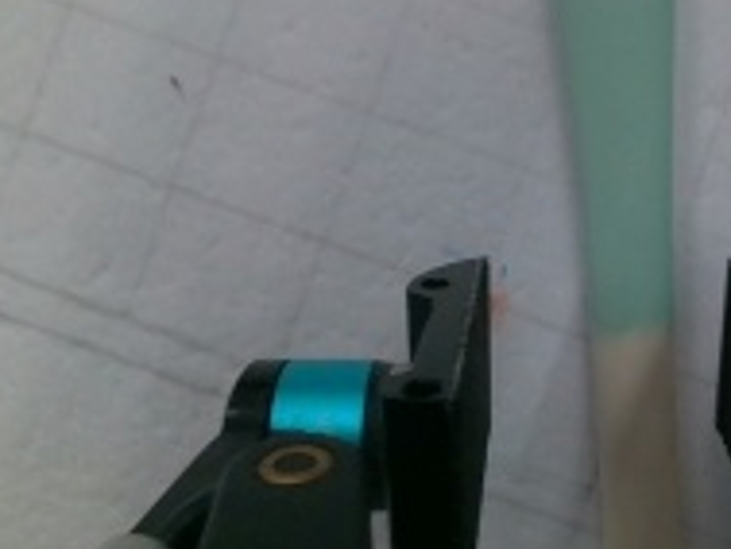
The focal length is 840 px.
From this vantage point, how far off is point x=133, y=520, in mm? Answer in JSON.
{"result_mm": 128}

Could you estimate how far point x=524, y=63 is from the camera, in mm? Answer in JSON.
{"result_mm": 118}

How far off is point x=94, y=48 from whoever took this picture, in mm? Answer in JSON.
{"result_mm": 131}

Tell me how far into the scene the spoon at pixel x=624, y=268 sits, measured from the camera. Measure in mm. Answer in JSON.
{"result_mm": 113}

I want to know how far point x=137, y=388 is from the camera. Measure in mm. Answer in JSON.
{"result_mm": 128}

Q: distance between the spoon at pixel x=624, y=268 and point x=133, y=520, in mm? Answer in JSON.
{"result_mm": 79}

